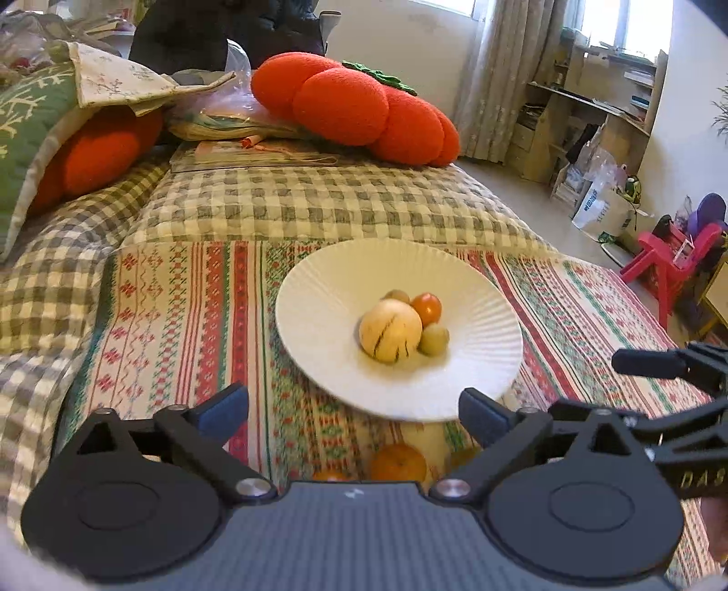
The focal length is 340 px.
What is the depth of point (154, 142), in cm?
45.4
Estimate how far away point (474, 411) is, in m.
0.12
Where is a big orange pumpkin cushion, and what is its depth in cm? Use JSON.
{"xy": [355, 109], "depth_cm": 39.2}
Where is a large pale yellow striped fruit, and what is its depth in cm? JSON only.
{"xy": [390, 330], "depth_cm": 26.4}
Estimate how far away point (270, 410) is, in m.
0.25
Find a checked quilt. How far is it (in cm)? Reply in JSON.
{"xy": [319, 205], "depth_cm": 37.0}
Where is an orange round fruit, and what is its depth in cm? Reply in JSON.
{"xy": [427, 307], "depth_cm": 30.1}
